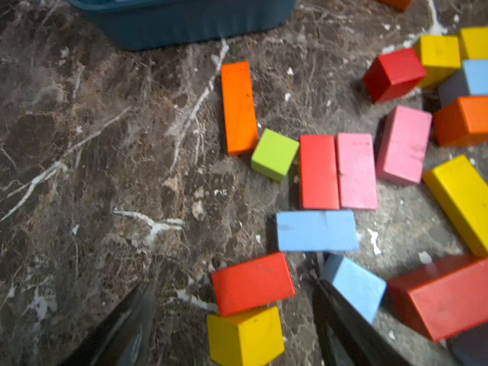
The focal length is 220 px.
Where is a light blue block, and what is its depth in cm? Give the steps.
Pixel: (308, 231)
Edge pixels: (277, 232), (355, 230)
Size in pixels = sqrt((355 - 277)^2 + (232 - 230)^2) = 78 px
Real size ≈ 6.0 cm
Depth = focal length * real size / size in pixels = 220 * 6.0 / 78 = 16.9 cm
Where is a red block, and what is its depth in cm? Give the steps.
Pixel: (251, 284)
Edge pixels: (216, 295), (289, 273)
Size in pixels = sqrt((289 - 216)^2 + (295 - 273)^2) = 76 px
Real size ≈ 5.9 cm
Depth = focal length * real size / size in pixels = 220 * 5.9 / 76 = 17.1 cm
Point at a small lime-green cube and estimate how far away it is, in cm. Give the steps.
Pixel: (275, 151)
Edge pixels: (256, 146), (291, 163)
Size in pixels = sqrt((291 - 256)^2 + (163 - 146)^2) = 39 px
Real size ≈ 3.1 cm
Depth = focal length * real size / size in pixels = 220 * 3.1 / 39 = 17.5 cm
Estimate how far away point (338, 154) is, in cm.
18.9
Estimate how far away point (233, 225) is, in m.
0.198
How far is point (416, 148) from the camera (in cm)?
18.3
